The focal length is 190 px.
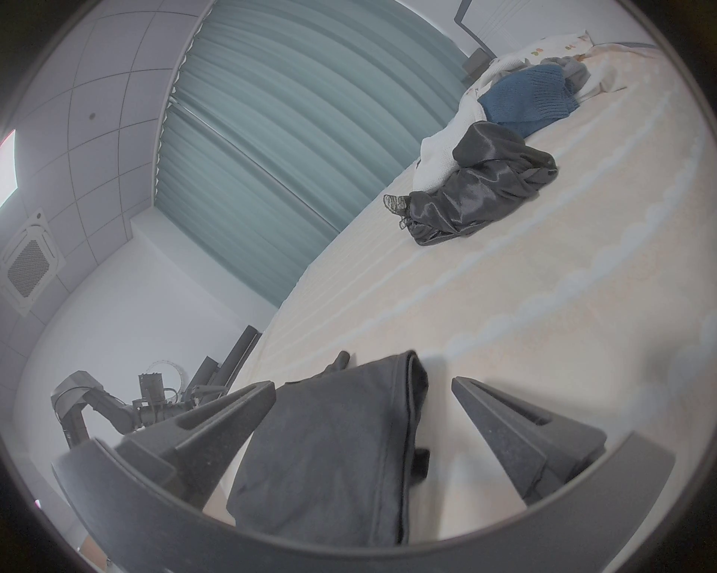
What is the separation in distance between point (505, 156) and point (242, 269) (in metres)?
2.78

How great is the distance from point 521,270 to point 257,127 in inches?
77.25

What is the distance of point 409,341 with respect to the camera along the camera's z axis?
16.7 cm

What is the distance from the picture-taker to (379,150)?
48.62 inches

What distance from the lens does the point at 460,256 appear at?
18.3cm

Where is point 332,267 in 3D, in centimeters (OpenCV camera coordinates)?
(-9.4, -7.1, 71.4)

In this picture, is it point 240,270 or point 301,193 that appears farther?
point 240,270

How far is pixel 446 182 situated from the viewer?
225mm

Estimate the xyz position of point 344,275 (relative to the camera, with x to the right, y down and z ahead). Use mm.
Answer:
(-35, -29, 496)

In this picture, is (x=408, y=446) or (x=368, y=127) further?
(x=368, y=127)

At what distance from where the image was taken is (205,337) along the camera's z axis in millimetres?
2143

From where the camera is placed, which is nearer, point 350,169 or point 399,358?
point 399,358

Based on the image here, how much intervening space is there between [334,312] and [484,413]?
0.33 meters

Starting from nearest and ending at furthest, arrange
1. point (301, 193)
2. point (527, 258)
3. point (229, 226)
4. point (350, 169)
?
point (527, 258), point (350, 169), point (301, 193), point (229, 226)

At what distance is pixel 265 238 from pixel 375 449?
86.71 inches

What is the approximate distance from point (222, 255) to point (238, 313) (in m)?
0.81

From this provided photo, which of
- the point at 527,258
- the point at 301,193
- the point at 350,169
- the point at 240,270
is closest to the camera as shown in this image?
the point at 527,258

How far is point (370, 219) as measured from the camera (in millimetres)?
767

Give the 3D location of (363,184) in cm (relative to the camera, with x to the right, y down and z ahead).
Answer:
(4.4, -81.4, 142.7)

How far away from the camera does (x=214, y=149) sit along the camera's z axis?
135.3 cm

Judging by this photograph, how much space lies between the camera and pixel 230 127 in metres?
1.21

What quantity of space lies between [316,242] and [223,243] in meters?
1.32

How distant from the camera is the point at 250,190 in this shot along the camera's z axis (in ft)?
5.28
